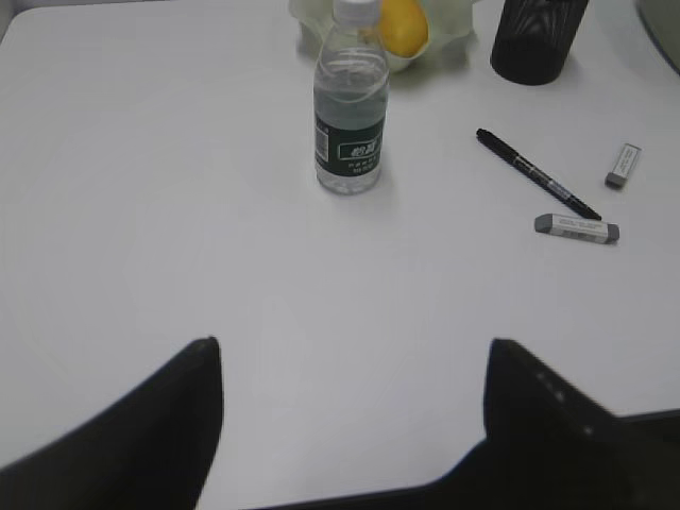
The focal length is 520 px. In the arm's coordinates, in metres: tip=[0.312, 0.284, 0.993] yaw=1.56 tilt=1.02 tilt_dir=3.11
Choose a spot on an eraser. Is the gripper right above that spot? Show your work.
Eraser: at (581, 228)
Where the gripper would land: below the picture
Gap right in the picture ≈ 0.204 m
Gap up in the picture ≈ 0.226 m
Picture right, in the arm's axes = (cos(yaw), sin(yaw)) = (cos(1.56), sin(1.56)) = (0.011, 1.000)
Picture up, in the arm's axes = (-sin(yaw), cos(yaw)) = (-1.000, 0.011)
Move = gap right * picture right + gap up * picture up = 0.204 * (0.011, 1.000) + 0.226 * (-1.000, 0.011) = (-0.224, 0.206) m
Goal = tip + move = (0.312, 0.284) + (-0.224, 0.206) = (0.088, 0.490) m
Length of the move = sqrt((-0.224)^2 + 0.206^2) = 0.304 m
Lined up (within 0.02 m)? 0.304 >= 0.02, so no
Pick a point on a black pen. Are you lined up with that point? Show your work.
Black pen: at (499, 148)
Where the gripper would land: below the picture
Gap right in the picture ≈ 0.155 m
Gap up in the picture ≈ 0.325 m
Picture right, in the arm's axes = (cos(yaw), sin(yaw)) = (cos(1.56), sin(1.56)) = (0.011, 1.000)
Picture up, in the arm's axes = (-sin(yaw), cos(yaw)) = (-1.000, 0.011)
Move = gap right * picture right + gap up * picture up = 0.155 * (0.011, 1.000) + 0.325 * (-1.000, 0.011) = (-0.323, 0.159) m
Goal = tip + move = (0.312, 0.284) + (-0.323, 0.159) = (-0.011, 0.443) m
Length of the move = sqrt((-0.323)^2 + 0.159^2) = 0.360 m
Lined up (within 0.02 m)? 0.360 >= 0.02, so no
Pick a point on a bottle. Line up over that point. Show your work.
Bottle: at (353, 73)
Where the gripper would land: below the picture
Gap right in the picture ≈ 0.009 m
Gap up in the picture ≈ 0.275 m
Picture right, in the arm's axes = (cos(yaw), sin(yaw)) = (cos(1.56), sin(1.56)) = (0.011, 1.000)
Picture up, in the arm's axes = (-sin(yaw), cos(yaw)) = (-1.000, 0.011)
Move = gap right * picture right + gap up * picture up = 0.009 * (0.011, 1.000) + 0.275 * (-1.000, 0.011) = (-0.275, 0.012) m
Goal = tip + move = (0.312, 0.284) + (-0.275, 0.012) = (0.037, 0.296) m
Length of the move = sqrt((-0.275)^2 + 0.012^2) = 0.275 m
Lined up already (within 0.02 m)? 0.275 >= 0.02, so no
